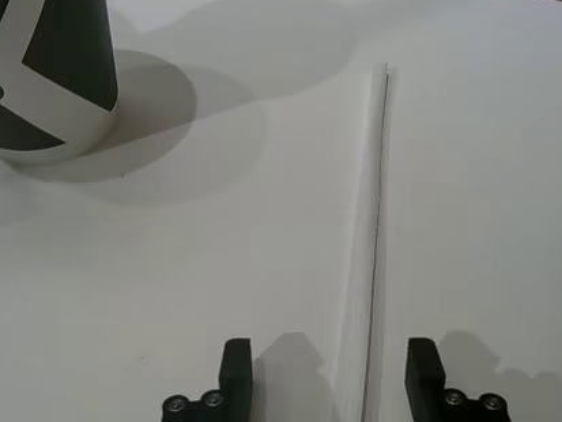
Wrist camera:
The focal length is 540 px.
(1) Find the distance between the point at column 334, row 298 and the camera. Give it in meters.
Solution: 0.202 m.
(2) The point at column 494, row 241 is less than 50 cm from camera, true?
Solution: Yes.
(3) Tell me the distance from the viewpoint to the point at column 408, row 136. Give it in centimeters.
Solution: 25.7 cm from the camera.
